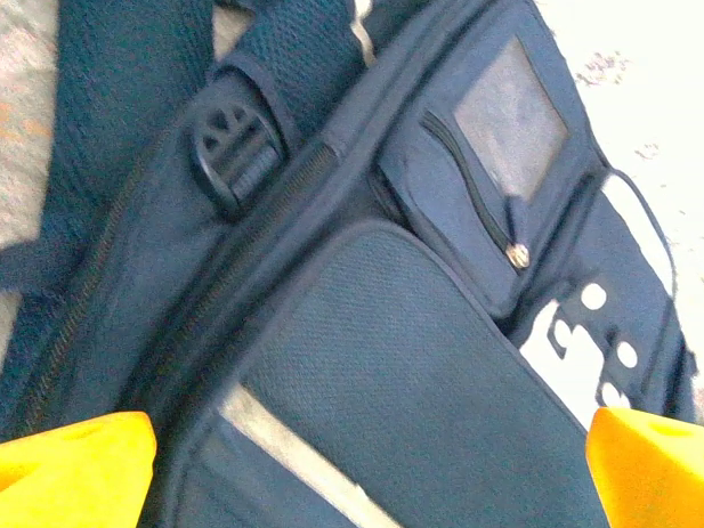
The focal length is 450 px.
Taking depth into account, the spot at [270, 492] and the spot at [91, 441] are 0.077 metres apart.
By my estimate, the spot at [373, 278] is 0.172 metres from the camera.
Of the pair the spot at [437, 217] and the spot at [91, 441], the one farther out is the spot at [437, 217].
The spot at [270, 492] is at a depth of 0.139 metres.
The estimated depth of the spot at [545, 163] from the camera is 0.263 metres.
The 3D distance between the spot at [64, 39] and the spot at [679, 358] comes to 0.422 metres.
By my estimate, the spot at [679, 358] is 0.335 metres from the camera.
The distance between the lens and the spot at [64, 39] is 0.163 metres.
